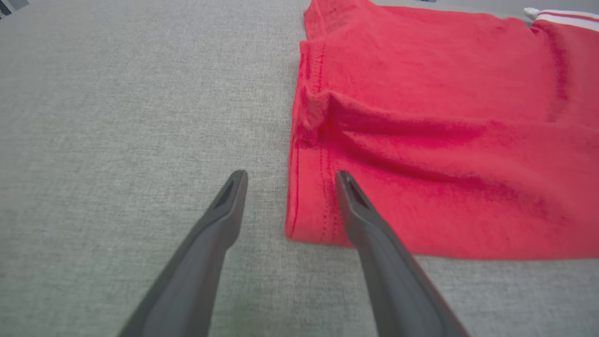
quick check: the point at (142, 277) or the garment at pixel (444, 140) closer to cam?
Answer: point at (142, 277)
Which is nearer to the camera, would you say: the point at (364, 129) or the point at (72, 44)?
Answer: point at (364, 129)
the depth at the point at (73, 301), in millimetres? Leave out the unit.
Answer: 95
The point at (304, 66) is how far from the camera, in millimetres? Leave out the unit.
Answer: 149
